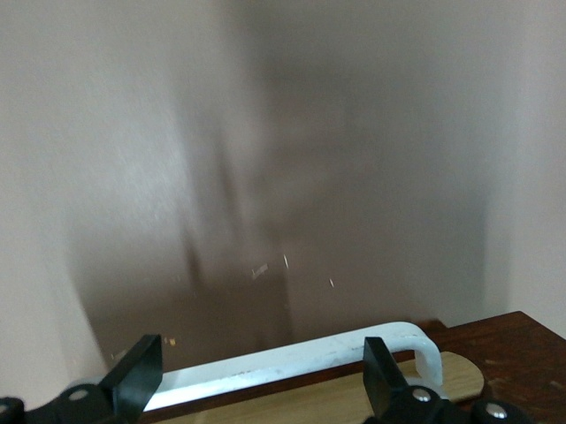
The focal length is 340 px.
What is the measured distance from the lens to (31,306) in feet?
0.904

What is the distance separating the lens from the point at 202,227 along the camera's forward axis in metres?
0.278

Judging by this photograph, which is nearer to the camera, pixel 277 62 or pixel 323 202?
pixel 277 62

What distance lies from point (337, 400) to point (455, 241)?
19.4cm

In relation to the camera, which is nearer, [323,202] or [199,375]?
[199,375]

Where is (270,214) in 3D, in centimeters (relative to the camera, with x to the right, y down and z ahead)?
(-1.3, -0.1, 28.4)

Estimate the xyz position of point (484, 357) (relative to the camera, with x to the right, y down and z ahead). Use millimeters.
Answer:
(138, 99, 237)

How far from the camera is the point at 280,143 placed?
10.60 inches

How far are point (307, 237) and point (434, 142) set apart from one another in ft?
0.439

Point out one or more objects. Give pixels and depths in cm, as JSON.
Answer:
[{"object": "handle", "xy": [354, 349], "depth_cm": 17.0}]

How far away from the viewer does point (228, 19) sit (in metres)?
0.240

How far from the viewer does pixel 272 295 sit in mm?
304

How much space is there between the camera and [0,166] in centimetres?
24.5

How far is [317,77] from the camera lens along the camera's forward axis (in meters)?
0.259

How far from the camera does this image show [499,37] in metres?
0.271

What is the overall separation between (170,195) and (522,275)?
34.2 cm

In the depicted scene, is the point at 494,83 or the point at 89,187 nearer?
the point at 89,187

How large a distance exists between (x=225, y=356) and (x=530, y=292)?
31.0 cm
